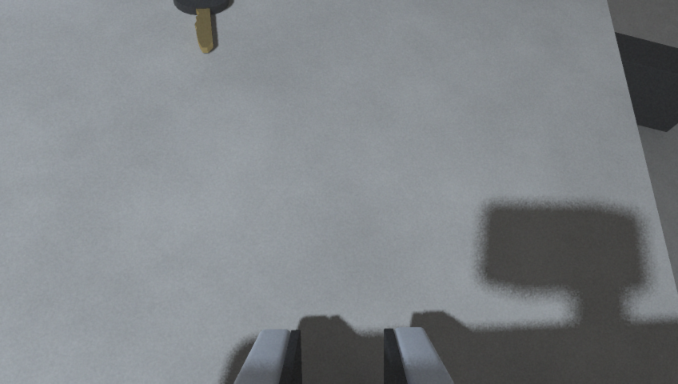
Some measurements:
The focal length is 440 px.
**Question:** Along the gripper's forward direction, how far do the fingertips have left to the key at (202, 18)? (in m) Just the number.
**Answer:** 0.088

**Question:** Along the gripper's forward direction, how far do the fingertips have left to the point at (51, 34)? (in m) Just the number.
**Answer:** 0.074

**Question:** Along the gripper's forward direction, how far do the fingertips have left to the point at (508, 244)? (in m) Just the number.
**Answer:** 0.045

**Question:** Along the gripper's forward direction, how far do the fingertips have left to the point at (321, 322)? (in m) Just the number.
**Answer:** 0.020

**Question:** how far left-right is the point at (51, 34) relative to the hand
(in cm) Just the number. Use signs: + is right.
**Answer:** -10.8

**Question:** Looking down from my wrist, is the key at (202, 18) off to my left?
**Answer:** yes

